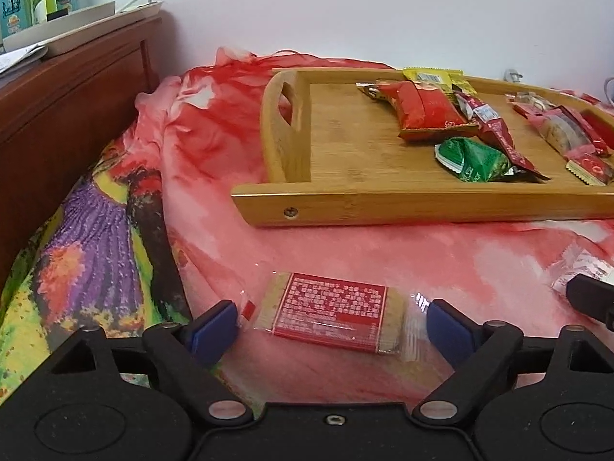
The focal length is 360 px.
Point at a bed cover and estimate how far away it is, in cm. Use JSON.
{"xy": [107, 263], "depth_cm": 18.9}
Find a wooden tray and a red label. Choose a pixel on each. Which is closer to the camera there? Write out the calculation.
Wooden tray: pixel (341, 165), depth ≈ 24.7 cm
Red label: pixel (325, 311), depth ≈ 16.0 cm
Depths: 16.0 < 24.7
Closer: red label
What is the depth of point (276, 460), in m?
0.048
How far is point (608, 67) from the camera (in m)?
0.583
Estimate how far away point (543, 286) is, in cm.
17.5
